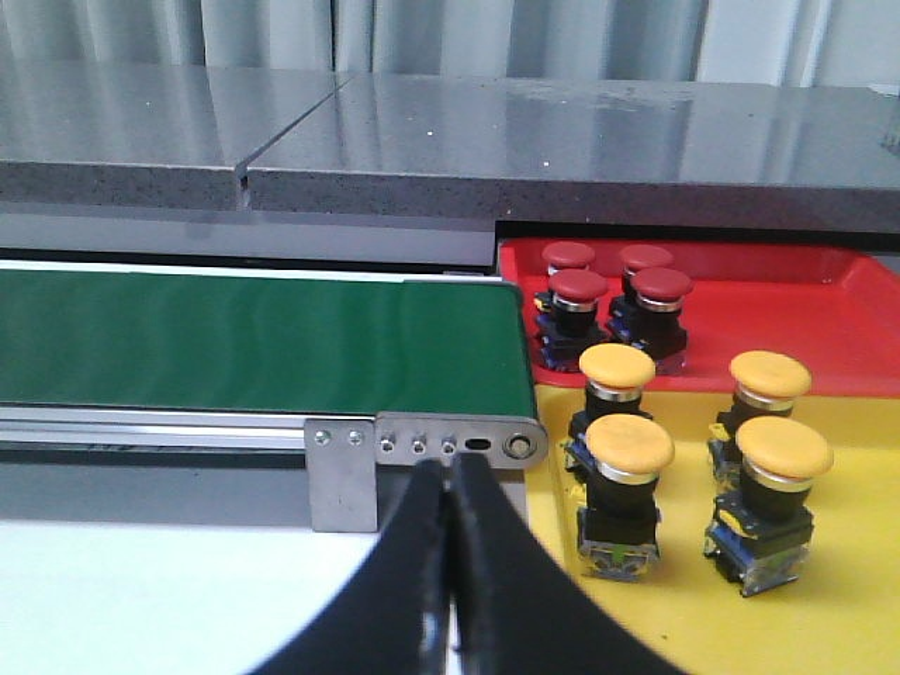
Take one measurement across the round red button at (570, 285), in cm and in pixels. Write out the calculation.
Physical size ≈ 3.6 cm
Edges: (549, 285), (606, 285)
Size in the image = 606 - 549 = 57 px
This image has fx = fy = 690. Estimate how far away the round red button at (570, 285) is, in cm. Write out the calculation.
Distance from the camera = focal length × physical size / size in the image = 690 × 3.6 / 57 = 43.6 cm
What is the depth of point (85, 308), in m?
0.411
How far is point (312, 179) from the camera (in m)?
0.598
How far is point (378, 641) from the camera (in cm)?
6.5
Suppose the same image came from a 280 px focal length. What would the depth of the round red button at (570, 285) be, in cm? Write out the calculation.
Distance from the camera = focal length × physical size / size in the image = 280 × 3.6 / 57 = 17.7 cm
